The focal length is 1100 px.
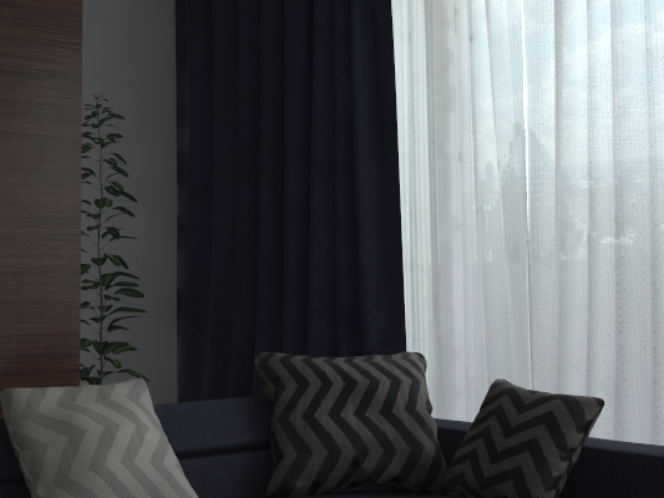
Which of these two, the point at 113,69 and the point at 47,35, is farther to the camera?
the point at 113,69

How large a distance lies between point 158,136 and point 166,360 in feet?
3.84

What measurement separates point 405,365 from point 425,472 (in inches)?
14.6

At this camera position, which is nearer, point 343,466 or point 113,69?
point 343,466

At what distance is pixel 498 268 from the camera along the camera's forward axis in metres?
4.32

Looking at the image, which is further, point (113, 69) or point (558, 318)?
point (113, 69)

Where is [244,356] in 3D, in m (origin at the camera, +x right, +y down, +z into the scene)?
(-0.42, 0.52, 5.33)

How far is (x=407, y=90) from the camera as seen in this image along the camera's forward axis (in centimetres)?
470

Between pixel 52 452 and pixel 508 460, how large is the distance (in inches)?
50.6

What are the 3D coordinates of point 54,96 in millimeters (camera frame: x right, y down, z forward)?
(-1067, -586, 4145)

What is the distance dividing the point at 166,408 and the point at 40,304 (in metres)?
0.95

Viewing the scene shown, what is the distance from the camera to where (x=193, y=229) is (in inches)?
222

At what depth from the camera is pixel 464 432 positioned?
358cm

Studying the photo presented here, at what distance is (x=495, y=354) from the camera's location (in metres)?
4.29

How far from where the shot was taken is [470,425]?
364 centimetres

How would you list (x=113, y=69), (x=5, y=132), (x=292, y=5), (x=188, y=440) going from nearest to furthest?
(x=188, y=440)
(x=5, y=132)
(x=292, y=5)
(x=113, y=69)

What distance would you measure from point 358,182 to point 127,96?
5.01ft

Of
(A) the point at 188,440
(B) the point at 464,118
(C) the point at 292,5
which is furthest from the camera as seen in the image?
(C) the point at 292,5

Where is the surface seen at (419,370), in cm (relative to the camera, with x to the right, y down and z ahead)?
(29, 40, 371)

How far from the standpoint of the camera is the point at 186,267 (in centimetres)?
568

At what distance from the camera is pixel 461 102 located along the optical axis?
4.43 metres

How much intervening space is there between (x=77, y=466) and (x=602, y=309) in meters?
2.01

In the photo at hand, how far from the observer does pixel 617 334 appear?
388cm
